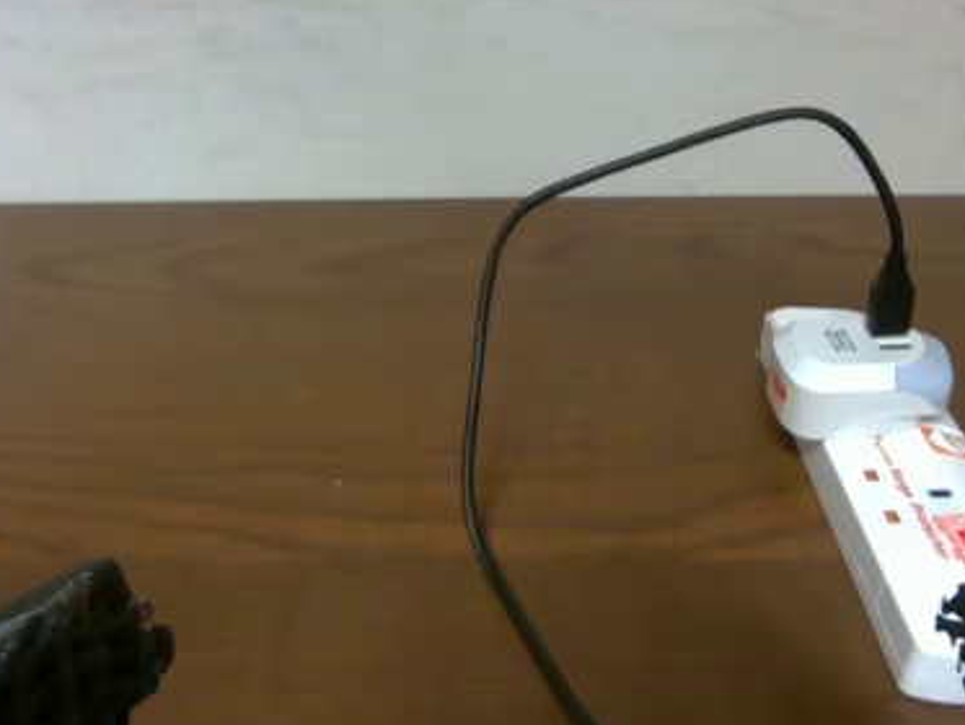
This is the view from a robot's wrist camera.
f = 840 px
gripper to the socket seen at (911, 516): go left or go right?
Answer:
right
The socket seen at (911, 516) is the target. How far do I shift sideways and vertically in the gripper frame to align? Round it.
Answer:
5 inches to the right, 4 inches down
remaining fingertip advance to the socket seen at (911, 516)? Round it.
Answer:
7 inches
